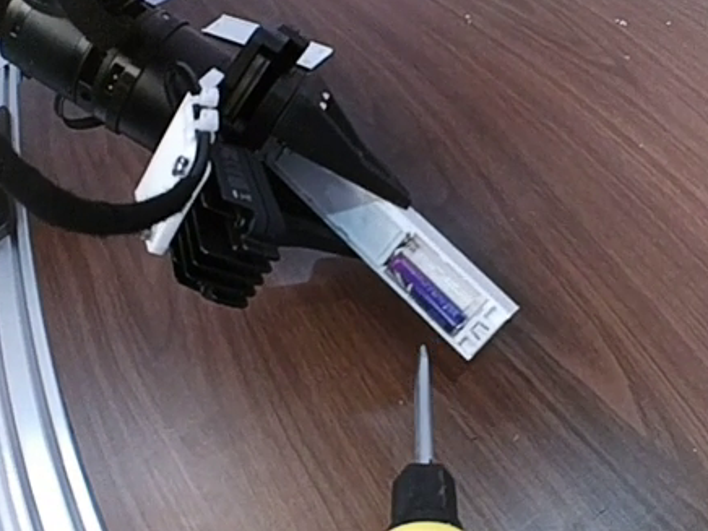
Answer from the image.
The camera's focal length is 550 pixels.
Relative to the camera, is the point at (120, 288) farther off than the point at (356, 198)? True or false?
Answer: True
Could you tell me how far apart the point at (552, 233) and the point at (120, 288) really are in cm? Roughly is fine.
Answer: 28
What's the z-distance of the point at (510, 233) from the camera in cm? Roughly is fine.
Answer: 32
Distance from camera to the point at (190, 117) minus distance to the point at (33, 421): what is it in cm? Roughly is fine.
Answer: -13
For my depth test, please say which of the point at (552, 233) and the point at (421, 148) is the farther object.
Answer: point at (421, 148)
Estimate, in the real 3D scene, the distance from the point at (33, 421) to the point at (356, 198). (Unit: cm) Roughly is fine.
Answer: 25
